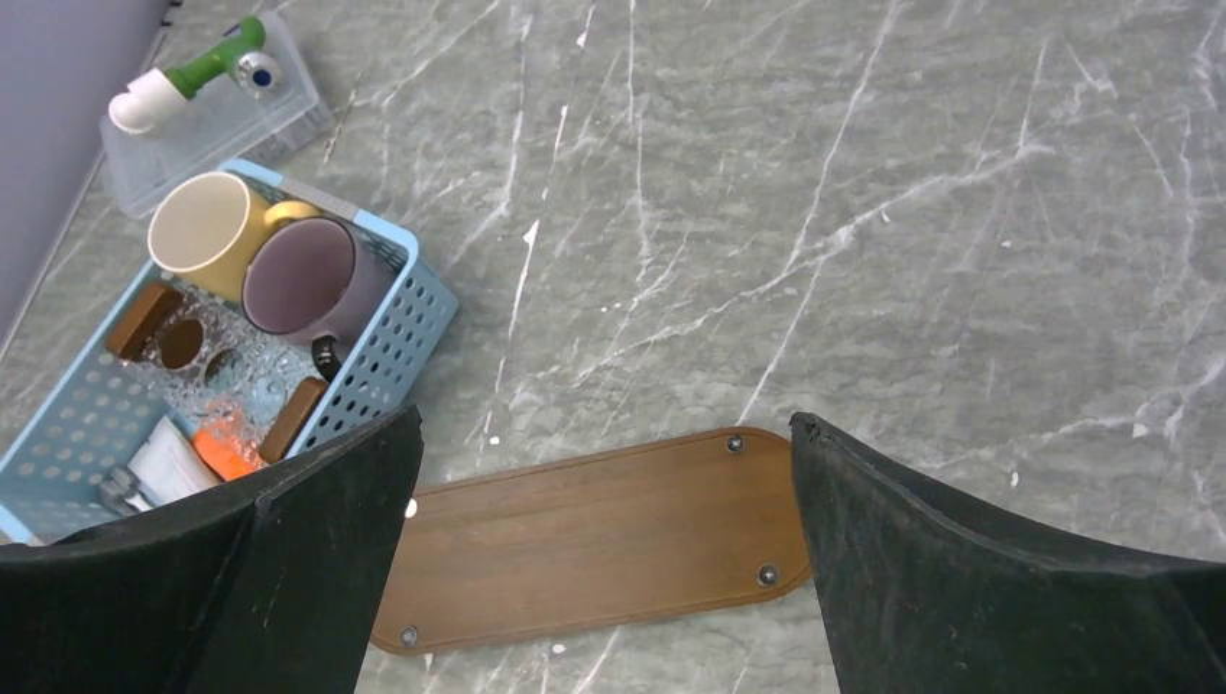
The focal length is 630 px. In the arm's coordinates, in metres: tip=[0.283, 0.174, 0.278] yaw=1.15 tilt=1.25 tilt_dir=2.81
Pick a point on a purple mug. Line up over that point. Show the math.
Purple mug: at (317, 282)
Where the gripper would land: (720, 520)
Offset right in the image ≈ -0.250 m
Offset up in the image ≈ 0.150 m
Image right, in the arm's axes = (cos(yaw), sin(yaw)) = (cos(1.15), sin(1.15)) = (0.408, 0.913)
Image up, in the arm's axes = (-sin(yaw), cos(yaw)) = (-0.913, 0.408)
Move = offset right × image right + offset up × image up = -0.250 × (0.408, 0.913) + 0.150 × (-0.913, 0.408) = (-0.239, -0.167) m
Goal = tip + move = (0.283, 0.174) + (-0.239, -0.167) = (0.044, 0.007) m
Length of the move = √((-0.239)² + (-0.167)²) = 0.292 m
Lined up before moving (within 0.02 m)? 0.292 ≥ 0.02, so no
